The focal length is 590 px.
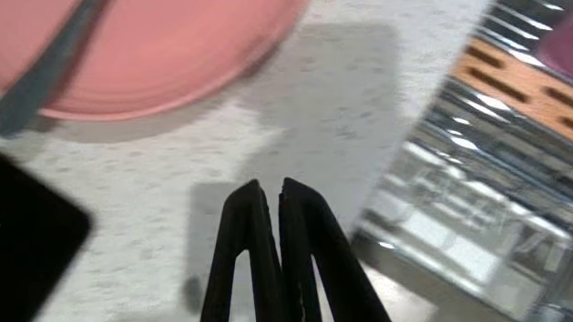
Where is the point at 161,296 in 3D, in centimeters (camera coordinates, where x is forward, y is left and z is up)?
(25.3, 5.5, -6.1)

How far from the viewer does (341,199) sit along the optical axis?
265mm

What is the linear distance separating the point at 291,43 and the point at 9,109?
0.130 meters

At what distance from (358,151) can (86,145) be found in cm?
12.5

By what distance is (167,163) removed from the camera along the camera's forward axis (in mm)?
268

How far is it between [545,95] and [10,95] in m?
0.479

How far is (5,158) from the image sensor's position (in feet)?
0.870

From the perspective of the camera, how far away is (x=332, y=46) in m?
0.281

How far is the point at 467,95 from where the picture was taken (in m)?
0.585

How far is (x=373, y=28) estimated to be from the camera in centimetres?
28.3

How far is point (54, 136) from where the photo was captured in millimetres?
271

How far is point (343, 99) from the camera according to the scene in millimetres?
275

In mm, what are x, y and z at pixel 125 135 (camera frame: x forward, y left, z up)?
(271, 75, 12)

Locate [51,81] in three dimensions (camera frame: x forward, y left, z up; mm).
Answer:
(254, 103, 35)

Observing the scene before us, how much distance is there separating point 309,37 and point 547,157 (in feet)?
1.311

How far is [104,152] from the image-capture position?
0.269 metres
